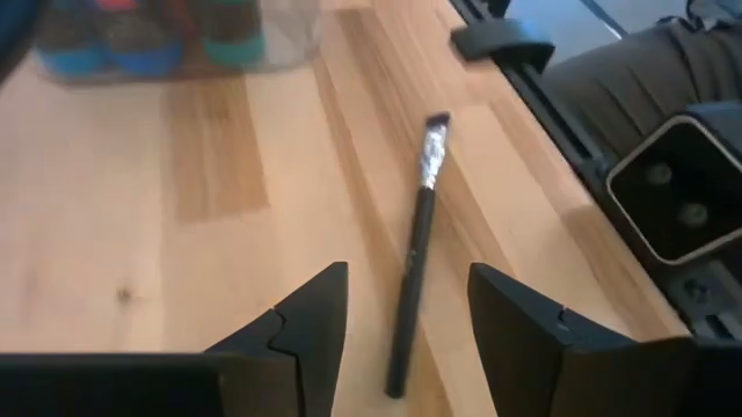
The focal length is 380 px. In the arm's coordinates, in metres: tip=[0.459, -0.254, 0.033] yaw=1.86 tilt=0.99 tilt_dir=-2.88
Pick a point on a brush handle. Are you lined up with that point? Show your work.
Brush handle: pixel (410, 291)
Going straight down, the gripper lands at: (397, 318)
Error right in the image ~ 0.005 m
Error up in the image ~ 0.011 m
Image right, in the arm's axes = (cos(yaw), sin(yaw)) = (cos(1.86), sin(1.86)) = (-0.285, 0.958)
Image up, in the arm's axes = (-sin(yaw), cos(yaw)) = (-0.958, -0.285)
Move = error right * image right + error up * image up = 0.005 * (-0.285, 0.958) + 0.011 * (-0.958, -0.285) = (-0.012, 0.002) m
Target = tip + move = (0.459, -0.254) + (-0.012, 0.002) = (0.447, -0.252) m
Length of the move = sqrt((-0.012)**2 + 0.002**2) = 0.012 m
Lined up (within 0.02 m)? 0.012 < 0.02, so yes
